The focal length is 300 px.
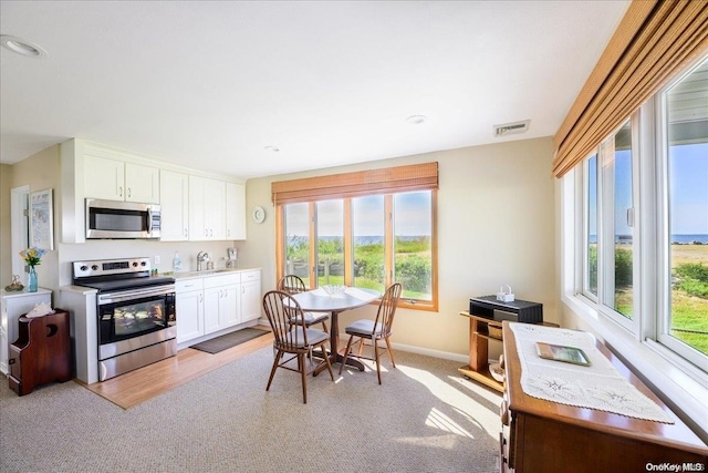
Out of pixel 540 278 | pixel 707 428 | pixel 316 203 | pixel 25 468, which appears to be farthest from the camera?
pixel 316 203

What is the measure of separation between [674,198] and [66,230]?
4601 mm

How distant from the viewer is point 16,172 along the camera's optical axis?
3.80 metres

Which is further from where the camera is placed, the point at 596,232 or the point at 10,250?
the point at 10,250

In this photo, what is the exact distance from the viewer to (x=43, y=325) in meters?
2.75

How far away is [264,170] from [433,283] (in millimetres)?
2780

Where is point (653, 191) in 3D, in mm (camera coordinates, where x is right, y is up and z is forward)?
(1414, 214, 1396)

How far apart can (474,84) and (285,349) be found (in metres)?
2.55

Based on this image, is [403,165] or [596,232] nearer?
[596,232]

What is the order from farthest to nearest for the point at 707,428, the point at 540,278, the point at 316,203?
the point at 316,203
the point at 540,278
the point at 707,428

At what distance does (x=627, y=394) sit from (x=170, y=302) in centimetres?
395

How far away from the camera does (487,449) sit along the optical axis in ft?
6.35

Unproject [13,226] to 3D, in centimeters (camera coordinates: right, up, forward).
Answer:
(-441, 13, 383)

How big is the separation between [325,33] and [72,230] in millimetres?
3232

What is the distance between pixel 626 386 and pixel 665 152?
1.05 meters

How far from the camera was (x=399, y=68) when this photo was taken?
172cm

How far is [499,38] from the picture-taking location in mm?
1463

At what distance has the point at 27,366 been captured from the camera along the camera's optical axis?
2609 mm

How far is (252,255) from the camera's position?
483cm

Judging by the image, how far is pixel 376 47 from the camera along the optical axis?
60.2 inches

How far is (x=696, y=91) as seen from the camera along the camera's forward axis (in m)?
1.21

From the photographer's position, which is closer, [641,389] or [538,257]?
[641,389]

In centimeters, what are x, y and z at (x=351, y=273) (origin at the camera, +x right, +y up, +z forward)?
(-4, -50, 403)
